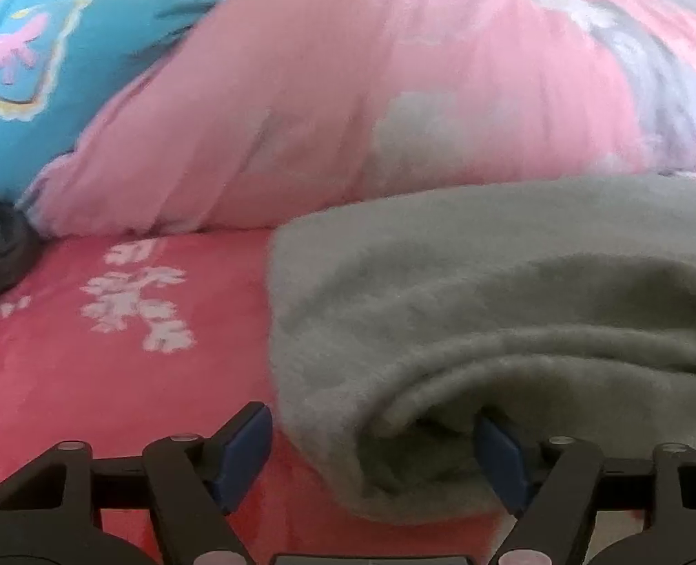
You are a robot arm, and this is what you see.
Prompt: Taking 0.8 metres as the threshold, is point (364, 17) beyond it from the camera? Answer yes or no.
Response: No.

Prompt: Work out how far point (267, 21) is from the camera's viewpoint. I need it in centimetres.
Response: 32.7

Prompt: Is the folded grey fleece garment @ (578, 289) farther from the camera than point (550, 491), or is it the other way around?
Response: folded grey fleece garment @ (578, 289)

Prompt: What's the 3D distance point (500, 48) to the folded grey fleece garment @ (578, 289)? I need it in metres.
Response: 0.293

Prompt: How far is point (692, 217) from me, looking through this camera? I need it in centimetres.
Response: 30.8

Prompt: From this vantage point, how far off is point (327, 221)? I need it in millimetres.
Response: 295

